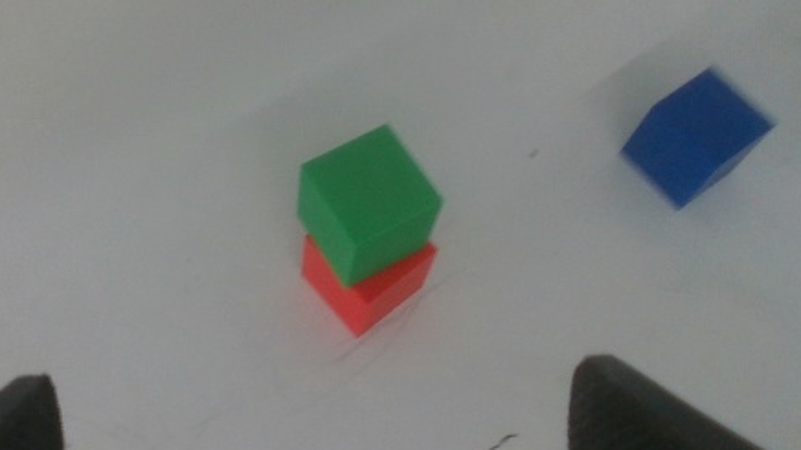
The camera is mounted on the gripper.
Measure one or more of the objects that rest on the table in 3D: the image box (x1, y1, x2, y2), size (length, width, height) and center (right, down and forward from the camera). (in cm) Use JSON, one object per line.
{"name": "blue cube", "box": [623, 68, 773, 209], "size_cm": [5.3, 4.2, 6.8], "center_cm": [16.5, -4.3, 50.6]}

